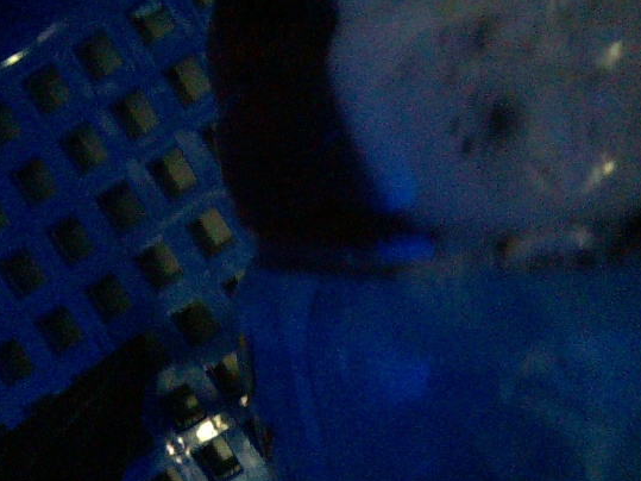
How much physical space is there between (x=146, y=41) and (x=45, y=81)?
0.077 feet

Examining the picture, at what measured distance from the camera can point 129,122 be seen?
0.324 feet

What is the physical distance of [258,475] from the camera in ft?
0.333

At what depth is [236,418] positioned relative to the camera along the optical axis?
102 millimetres

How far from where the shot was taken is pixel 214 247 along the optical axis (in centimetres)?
10.0

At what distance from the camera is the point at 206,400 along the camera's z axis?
0.102 meters

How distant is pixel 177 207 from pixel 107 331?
1.24 inches

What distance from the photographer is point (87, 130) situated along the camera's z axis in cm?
9.9

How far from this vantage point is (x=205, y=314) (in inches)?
3.97

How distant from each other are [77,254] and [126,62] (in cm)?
4.2

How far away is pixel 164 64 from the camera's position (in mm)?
98

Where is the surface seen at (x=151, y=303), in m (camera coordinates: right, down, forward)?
(-0.037, 0.014, 0.100)

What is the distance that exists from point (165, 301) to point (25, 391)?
3.8 cm

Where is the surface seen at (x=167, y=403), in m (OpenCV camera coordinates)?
(-0.034, 0.036, 0.101)

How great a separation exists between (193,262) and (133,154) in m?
0.026

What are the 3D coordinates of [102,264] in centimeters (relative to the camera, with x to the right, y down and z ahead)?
(-4.7, 0.5, 10.0)

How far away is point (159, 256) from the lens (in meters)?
0.100

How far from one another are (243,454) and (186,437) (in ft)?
0.043
